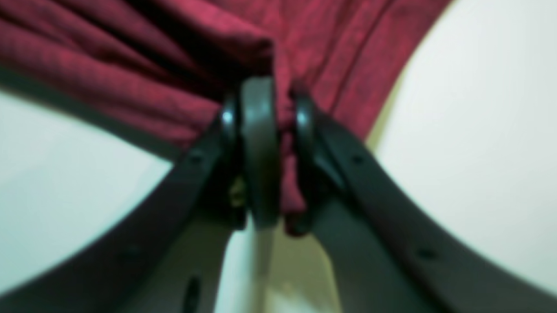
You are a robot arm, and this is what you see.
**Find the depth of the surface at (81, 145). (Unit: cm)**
13.0

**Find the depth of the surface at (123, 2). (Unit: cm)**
12.0

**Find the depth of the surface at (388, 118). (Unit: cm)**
12.7

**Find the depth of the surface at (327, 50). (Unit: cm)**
12.5

